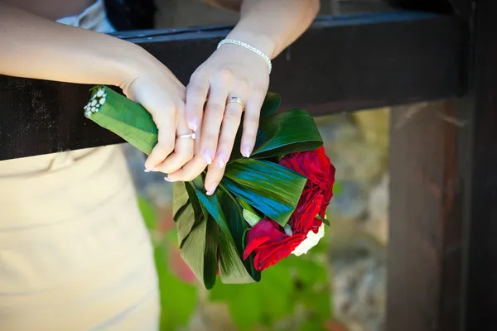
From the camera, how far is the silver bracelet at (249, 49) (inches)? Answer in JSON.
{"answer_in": 42.5}

